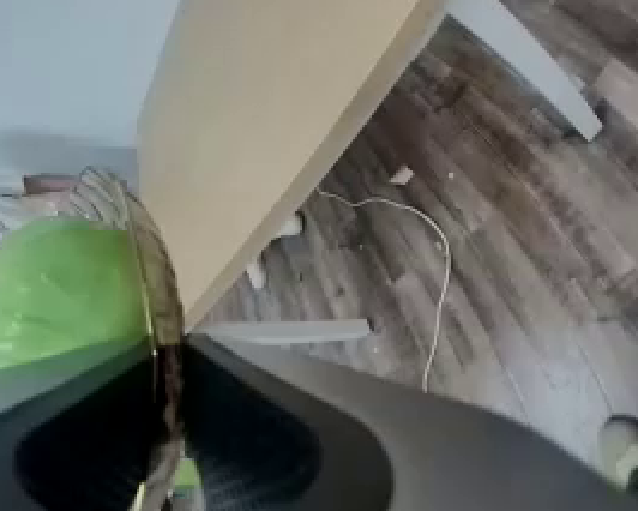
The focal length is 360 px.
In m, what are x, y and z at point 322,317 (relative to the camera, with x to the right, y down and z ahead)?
(0.018, 0.256, 1.586)

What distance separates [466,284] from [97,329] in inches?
45.73

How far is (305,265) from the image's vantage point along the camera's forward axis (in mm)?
1672

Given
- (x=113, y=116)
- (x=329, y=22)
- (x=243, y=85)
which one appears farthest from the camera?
(x=113, y=116)

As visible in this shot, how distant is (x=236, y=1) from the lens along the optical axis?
63.1 centimetres

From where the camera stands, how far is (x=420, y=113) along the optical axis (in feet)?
4.056

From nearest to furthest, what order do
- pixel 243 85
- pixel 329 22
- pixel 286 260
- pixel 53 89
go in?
pixel 329 22, pixel 243 85, pixel 53 89, pixel 286 260

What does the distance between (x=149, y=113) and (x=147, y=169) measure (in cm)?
23.6

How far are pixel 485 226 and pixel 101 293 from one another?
45.10 inches

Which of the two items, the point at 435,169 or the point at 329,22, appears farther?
the point at 435,169

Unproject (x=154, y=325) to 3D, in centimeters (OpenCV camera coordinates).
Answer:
(-4.6, 2.2, 9.9)

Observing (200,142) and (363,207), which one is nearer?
(200,142)

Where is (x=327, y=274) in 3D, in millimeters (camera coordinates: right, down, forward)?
(35, 78, 1569)

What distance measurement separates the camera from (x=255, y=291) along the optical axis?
1956 millimetres

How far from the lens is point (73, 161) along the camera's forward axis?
4.361 feet

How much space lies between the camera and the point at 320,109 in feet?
1.442

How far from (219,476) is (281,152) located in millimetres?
455

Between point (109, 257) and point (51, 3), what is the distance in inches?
50.10

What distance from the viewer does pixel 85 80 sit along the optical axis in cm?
103.3

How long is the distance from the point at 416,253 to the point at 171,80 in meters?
0.964

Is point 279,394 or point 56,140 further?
point 56,140

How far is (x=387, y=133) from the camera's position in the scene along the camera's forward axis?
1.338m

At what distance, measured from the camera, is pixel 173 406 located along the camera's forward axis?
10.6 cm
